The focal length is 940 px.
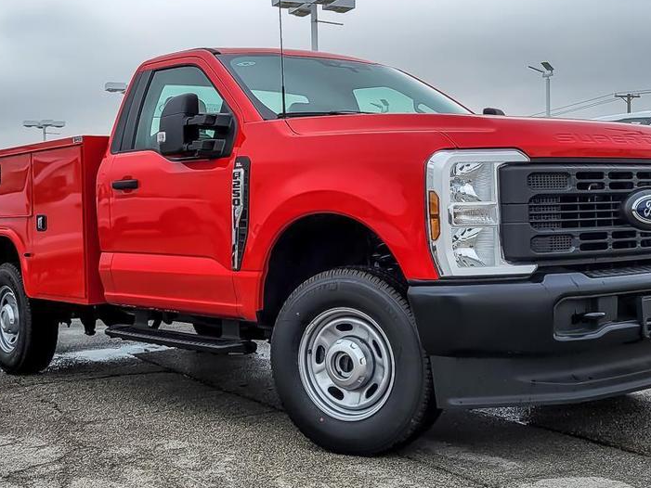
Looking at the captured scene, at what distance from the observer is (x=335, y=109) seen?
16.9 feet

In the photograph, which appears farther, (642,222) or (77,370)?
(77,370)

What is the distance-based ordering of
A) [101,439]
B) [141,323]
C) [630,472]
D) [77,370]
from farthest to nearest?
[77,370] > [141,323] > [101,439] > [630,472]

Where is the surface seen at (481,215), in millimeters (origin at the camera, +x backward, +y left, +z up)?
(-3944, -658, 120)

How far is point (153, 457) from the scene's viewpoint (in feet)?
14.4

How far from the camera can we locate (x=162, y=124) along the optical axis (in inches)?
200

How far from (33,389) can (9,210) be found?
140 centimetres

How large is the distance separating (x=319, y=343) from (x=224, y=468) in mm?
732

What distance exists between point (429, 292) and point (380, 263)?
2.65 ft

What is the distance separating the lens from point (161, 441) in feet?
15.5

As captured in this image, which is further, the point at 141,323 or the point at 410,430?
the point at 141,323

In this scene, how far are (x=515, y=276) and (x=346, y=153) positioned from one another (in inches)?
38.3

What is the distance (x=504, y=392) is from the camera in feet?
13.1

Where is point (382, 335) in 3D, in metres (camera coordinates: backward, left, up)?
(-4.23, -0.26, -0.41)

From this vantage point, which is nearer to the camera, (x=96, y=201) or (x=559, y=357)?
(x=559, y=357)

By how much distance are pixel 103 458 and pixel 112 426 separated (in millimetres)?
725

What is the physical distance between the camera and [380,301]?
13.7ft

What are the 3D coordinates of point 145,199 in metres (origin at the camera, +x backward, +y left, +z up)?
(-5.46, 1.05, 0.26)

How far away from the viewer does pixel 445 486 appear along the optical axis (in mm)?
3815

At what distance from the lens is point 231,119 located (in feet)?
16.4

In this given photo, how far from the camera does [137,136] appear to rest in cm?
575

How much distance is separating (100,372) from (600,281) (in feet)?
13.7

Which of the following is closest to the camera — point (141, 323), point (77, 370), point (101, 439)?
point (101, 439)
